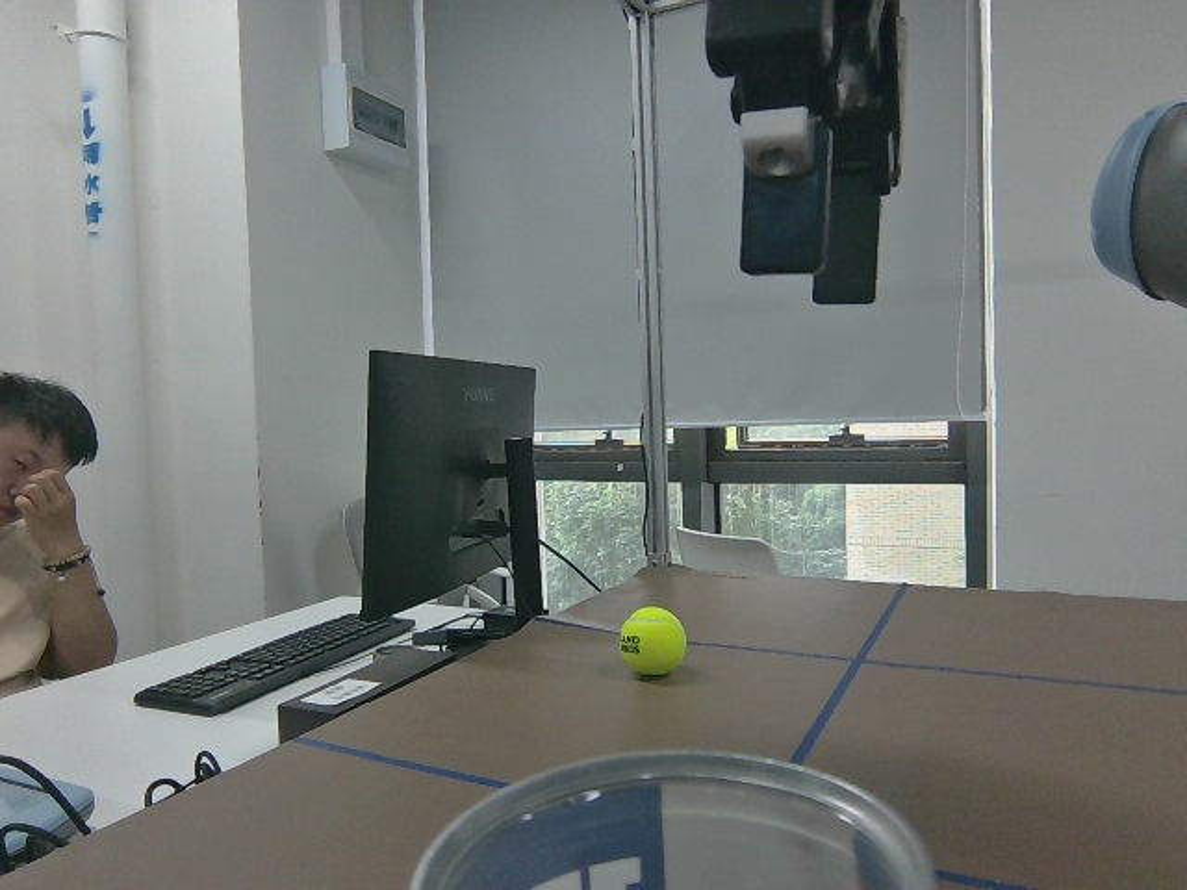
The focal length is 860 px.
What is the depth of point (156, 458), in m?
2.394
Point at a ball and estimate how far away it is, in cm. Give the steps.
Location: (653, 640)
Endpoints: (652, 607), (652, 675)
Span in the image = 675 - 607 = 68 px
Real span ≈ 6.9 cm
Depth = focal length * real span / span in the image = 860 * 6.9 / 68 = 87.3 cm
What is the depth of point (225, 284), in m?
2.281
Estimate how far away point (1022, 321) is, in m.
2.238
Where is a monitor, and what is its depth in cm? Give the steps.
Location: (451, 421)
Endpoints: (452, 588), (458, 360)
Span in the image = sqrt((458 - 452)^2 + (588 - 360)^2) = 228 px
Real span ≈ 31.2 cm
Depth = focal length * real span / span in the image = 860 * 31.2 / 228 = 117.7 cm
